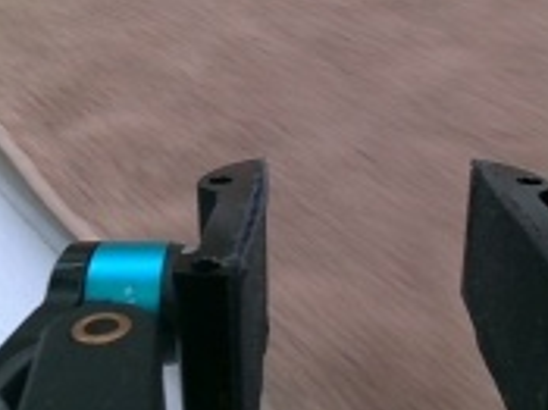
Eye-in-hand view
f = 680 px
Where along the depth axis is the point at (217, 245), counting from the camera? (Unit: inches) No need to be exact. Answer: About 3 inches.
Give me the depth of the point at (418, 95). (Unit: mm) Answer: It's 238 millimeters away.
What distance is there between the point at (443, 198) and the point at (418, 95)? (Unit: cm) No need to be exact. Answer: My estimate is 5 centimeters.
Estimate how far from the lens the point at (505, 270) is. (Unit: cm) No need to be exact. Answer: 9 centimeters or so.
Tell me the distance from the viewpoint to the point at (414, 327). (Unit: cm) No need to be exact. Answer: The camera is 19 centimeters from the point at (414, 327).
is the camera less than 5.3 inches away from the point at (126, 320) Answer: yes
